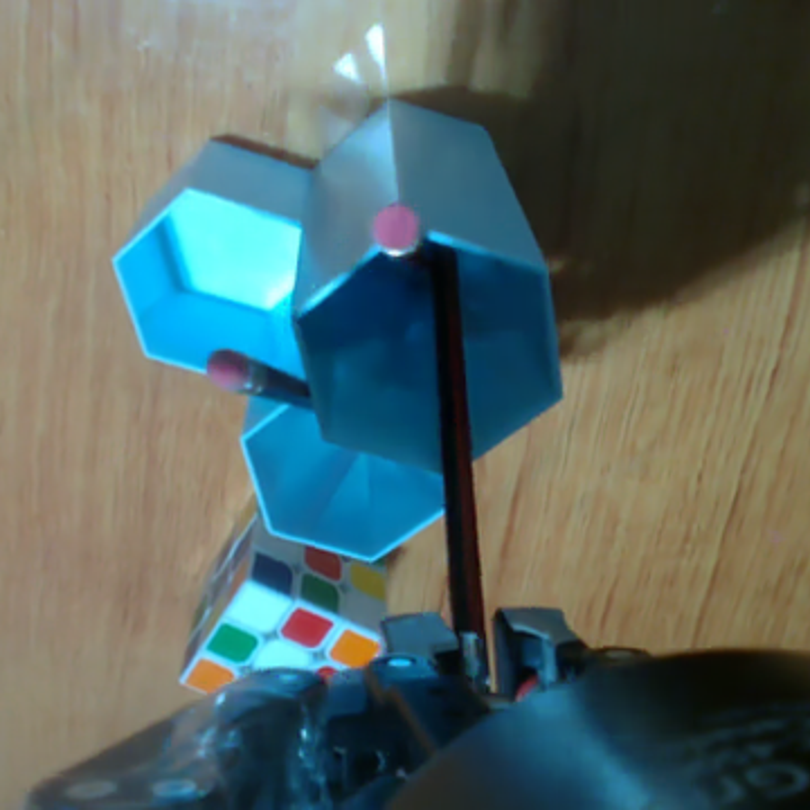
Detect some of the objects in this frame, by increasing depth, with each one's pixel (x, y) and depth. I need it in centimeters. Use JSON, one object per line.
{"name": "blue hexagonal pencil holder", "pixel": [266, 259], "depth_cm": 33.6}
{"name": "rubik's cube", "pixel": [268, 601], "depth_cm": 33.9}

